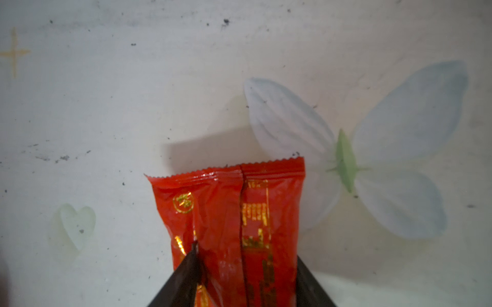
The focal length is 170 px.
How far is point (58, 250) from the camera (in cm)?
13.6
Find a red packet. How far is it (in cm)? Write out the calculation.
Location: (270, 195)
Endpoints: (241, 232), (297, 232)
Apparent size = 297 - 241 = 56 px
Physical size ≈ 2.4 cm
Depth = focal length × physical size / apparent size = 170 × 2.4 / 56 = 7.3 cm
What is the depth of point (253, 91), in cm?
10.1
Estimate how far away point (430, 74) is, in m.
0.084
